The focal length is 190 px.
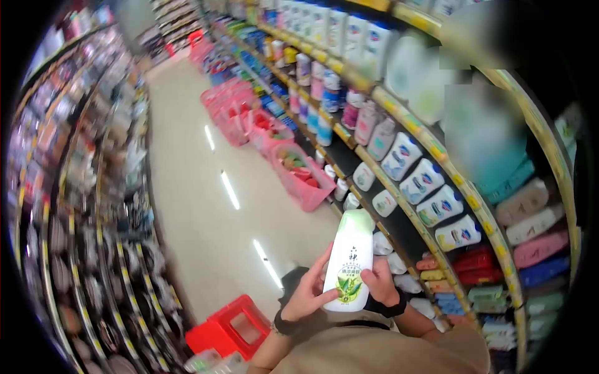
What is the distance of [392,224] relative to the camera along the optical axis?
89.1cm

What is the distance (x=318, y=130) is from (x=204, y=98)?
4.251 feet

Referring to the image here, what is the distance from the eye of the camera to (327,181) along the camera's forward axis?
1.22 m

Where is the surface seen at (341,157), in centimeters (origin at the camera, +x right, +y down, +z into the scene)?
(24.1, -14.0, 103.8)

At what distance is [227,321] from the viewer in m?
0.74

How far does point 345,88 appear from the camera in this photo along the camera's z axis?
671mm

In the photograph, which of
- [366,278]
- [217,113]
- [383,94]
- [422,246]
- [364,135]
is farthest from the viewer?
[217,113]

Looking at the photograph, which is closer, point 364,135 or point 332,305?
point 332,305

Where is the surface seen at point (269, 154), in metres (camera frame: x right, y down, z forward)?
(-0.205, -0.207, 1.394)

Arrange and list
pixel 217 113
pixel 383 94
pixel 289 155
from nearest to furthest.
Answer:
pixel 383 94 < pixel 289 155 < pixel 217 113

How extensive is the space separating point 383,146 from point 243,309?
1.21 m

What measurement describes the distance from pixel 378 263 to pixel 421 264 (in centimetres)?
77.5

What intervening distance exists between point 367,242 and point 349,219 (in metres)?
0.04

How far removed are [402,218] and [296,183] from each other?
67.2 cm

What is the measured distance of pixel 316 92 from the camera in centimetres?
84.8

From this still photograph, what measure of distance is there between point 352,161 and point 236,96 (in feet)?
4.09

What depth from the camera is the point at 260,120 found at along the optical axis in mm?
1456

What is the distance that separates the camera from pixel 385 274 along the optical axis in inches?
10.00

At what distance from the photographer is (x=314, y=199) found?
130.3 cm

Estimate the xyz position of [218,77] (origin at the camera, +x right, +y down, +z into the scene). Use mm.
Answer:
(-938, -1263, 1890)

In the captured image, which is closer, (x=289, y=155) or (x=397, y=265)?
(x=397, y=265)

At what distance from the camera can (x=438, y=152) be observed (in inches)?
15.67

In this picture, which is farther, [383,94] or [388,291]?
[383,94]
